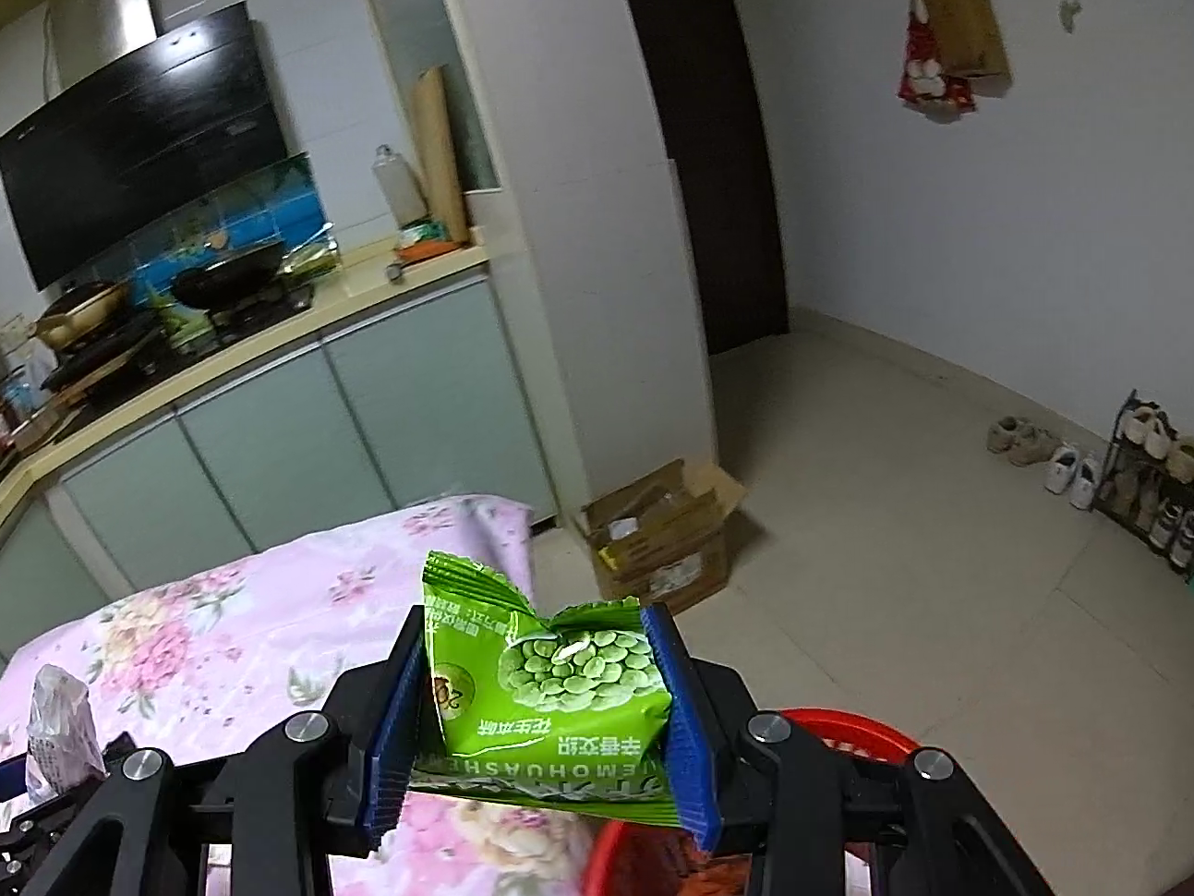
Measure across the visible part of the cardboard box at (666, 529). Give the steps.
Real size ≈ 29.6 cm
Endpoints: (641, 478), (701, 599)
Size in the image = √((701 - 641)² + (599 - 478)²) = 135 px
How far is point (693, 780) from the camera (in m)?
0.070
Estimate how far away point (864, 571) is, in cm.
112.9
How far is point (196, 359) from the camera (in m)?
1.072
